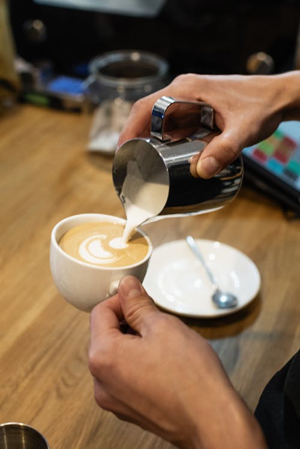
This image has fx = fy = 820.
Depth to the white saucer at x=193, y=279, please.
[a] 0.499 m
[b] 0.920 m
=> [b]
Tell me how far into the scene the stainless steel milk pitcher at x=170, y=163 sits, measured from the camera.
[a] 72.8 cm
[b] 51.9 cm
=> [a]
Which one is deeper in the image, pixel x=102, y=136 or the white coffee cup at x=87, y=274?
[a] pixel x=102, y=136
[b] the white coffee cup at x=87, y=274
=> [a]
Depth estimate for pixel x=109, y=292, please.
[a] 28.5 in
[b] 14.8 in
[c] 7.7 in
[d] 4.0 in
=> [a]
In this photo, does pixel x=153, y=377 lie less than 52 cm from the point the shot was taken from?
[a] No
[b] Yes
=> [a]
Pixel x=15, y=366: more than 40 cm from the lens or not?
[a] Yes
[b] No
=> [a]
